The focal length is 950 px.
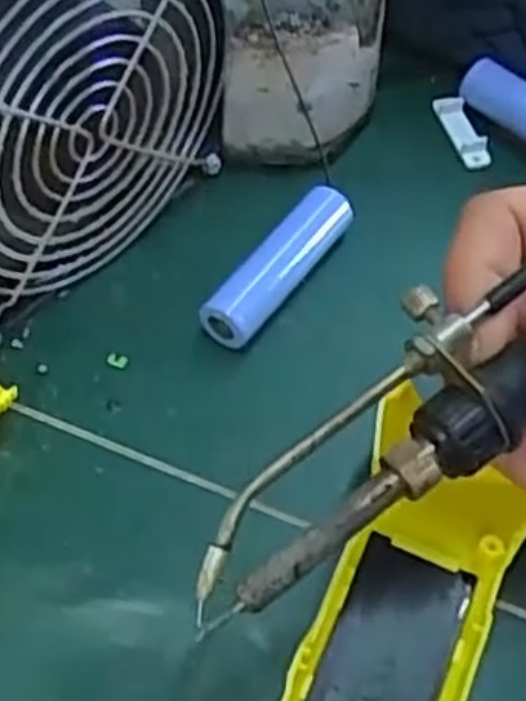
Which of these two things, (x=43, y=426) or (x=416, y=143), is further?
(x=416, y=143)

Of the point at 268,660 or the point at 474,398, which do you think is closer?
the point at 474,398

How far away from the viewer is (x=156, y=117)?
0.971ft

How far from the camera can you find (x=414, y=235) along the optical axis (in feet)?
1.134

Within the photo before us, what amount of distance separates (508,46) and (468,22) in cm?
1.9

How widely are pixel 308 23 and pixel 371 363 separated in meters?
0.148

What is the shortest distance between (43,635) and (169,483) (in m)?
0.056

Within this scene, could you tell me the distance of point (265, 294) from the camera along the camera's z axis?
303mm

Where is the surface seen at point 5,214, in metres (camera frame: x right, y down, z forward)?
(-0.074, -0.039, 0.268)

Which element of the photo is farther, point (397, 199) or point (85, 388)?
point (397, 199)

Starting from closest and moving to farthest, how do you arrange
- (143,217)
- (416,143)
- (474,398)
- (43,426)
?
1. (474,398)
2. (43,426)
3. (143,217)
4. (416,143)

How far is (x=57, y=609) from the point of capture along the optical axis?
0.851 ft

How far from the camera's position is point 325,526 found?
21.3 cm

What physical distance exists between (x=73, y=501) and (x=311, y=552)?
0.307 ft

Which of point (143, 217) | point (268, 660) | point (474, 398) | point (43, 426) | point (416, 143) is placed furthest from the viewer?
point (416, 143)

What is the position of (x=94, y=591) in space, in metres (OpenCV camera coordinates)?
(-0.047, 0.067, 0.262)

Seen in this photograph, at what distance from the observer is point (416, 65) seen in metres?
0.387

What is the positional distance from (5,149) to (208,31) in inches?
3.06

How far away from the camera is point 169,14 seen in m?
0.271

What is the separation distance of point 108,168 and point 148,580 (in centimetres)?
12.5

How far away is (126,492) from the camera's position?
27.7cm

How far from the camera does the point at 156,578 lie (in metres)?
0.264

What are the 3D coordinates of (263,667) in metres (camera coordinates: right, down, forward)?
(0.000, 0.085, 0.255)
